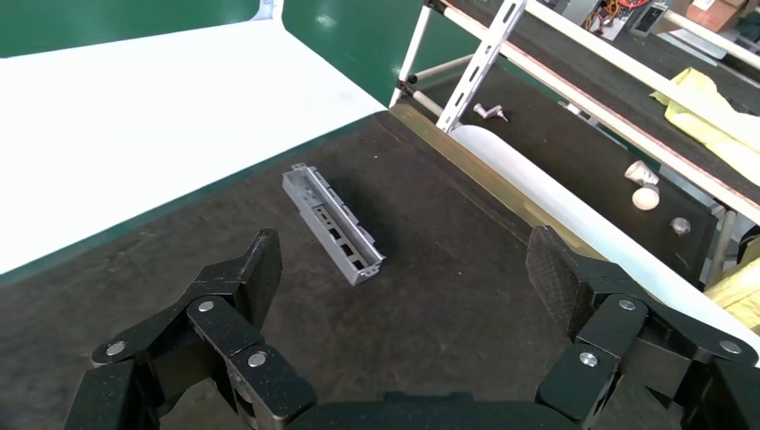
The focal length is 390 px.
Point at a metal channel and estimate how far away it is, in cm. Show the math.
Pixel: (347, 241)
Edges: (315, 234), (349, 209)
Span in the image = sqrt((349 - 315)^2 + (234 - 209)^2) = 42 px
Real span: about 4.0 cm
Depth = focal length * real span / span in the image = 390 * 4.0 / 42 = 37.1 cm
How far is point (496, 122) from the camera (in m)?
1.399
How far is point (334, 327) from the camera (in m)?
0.315
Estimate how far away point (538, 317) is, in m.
0.385
